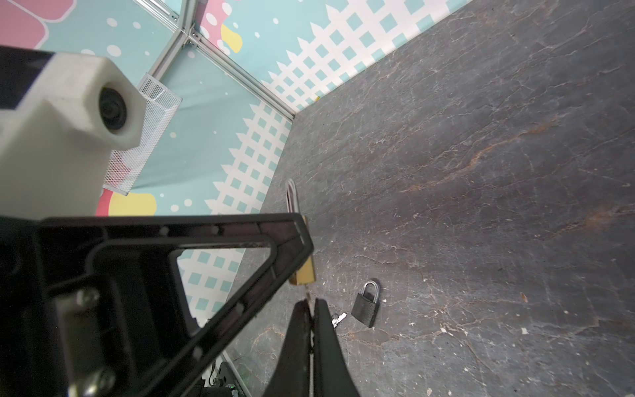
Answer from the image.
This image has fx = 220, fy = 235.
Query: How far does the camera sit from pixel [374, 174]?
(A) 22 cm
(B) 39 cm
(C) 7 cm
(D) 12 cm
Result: (B)
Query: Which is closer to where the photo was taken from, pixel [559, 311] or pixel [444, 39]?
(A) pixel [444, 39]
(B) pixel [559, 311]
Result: (B)
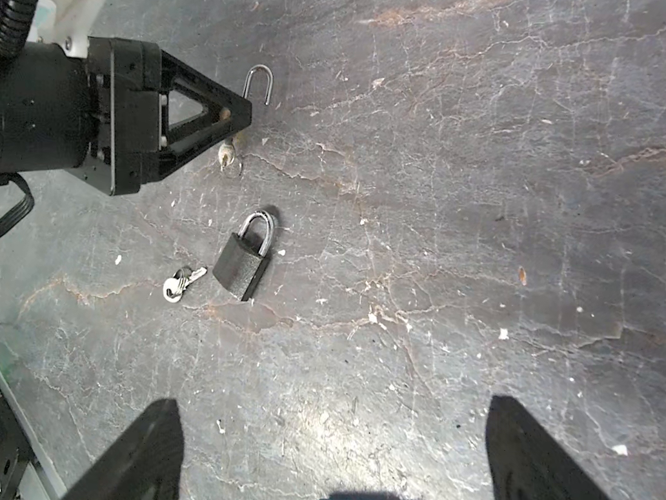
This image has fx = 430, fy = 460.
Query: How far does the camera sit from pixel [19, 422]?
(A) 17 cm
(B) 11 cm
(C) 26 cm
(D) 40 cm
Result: (D)
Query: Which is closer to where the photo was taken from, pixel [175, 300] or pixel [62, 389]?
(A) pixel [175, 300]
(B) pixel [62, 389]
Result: (A)
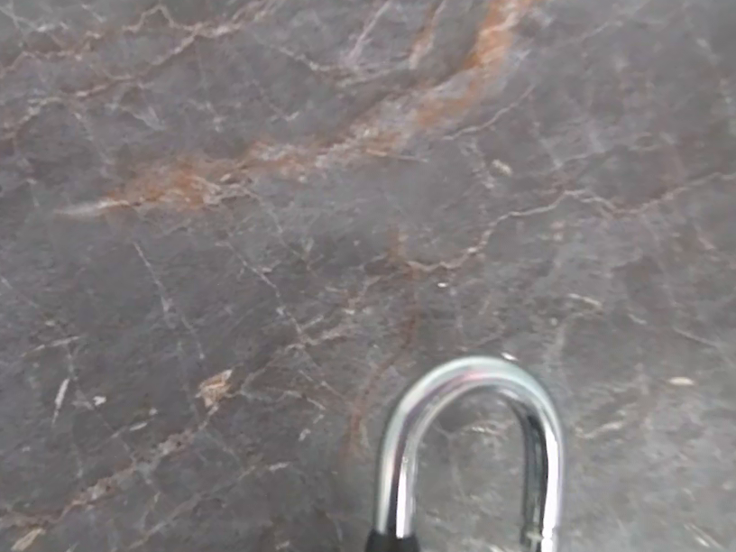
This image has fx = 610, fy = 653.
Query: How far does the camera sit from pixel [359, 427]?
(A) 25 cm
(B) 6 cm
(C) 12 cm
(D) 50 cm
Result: (C)
